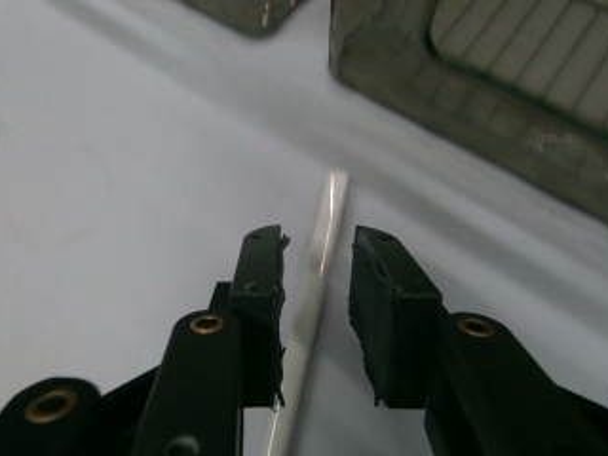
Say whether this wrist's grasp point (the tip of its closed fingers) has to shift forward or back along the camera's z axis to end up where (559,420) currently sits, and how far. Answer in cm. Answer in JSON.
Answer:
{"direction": "back", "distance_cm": 6.4}

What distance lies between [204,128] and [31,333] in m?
0.09

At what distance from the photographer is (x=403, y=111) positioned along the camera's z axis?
0.468 feet

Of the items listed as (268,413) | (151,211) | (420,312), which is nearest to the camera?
(420,312)

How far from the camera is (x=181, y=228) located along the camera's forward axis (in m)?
0.13

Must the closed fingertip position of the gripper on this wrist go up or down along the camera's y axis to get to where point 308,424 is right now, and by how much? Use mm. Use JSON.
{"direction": "down", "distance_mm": 44}

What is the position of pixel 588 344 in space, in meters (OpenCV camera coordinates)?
(0.077, 0.032, 0.117)

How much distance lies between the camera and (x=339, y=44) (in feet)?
0.45

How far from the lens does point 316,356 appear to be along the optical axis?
118 millimetres

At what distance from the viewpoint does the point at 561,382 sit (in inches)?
4.49

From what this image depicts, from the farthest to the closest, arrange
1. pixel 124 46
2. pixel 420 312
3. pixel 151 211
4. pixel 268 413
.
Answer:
1. pixel 124 46
2. pixel 151 211
3. pixel 268 413
4. pixel 420 312

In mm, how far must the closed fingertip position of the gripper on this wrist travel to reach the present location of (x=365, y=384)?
38

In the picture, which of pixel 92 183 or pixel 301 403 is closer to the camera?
pixel 301 403

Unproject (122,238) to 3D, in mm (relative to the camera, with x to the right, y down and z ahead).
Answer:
(-60, 3, 132)

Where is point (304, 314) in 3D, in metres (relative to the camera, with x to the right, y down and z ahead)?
(0.000, 0.025, 0.122)

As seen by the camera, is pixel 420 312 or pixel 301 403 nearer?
pixel 420 312

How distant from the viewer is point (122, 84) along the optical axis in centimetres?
15.5

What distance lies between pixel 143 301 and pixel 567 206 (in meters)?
0.13

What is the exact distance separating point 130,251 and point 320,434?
0.08 m

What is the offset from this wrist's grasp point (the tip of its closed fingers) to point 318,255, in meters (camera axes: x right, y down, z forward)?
(0.003, 0.000, 0.016)

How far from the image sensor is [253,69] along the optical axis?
15.6cm

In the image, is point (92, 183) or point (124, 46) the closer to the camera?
point (92, 183)

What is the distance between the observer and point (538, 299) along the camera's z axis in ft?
0.40

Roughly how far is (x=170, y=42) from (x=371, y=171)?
0.320 feet

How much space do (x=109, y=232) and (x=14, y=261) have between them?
1.30 inches

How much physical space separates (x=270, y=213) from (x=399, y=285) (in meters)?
0.07

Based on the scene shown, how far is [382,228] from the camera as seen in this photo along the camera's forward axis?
0.13m
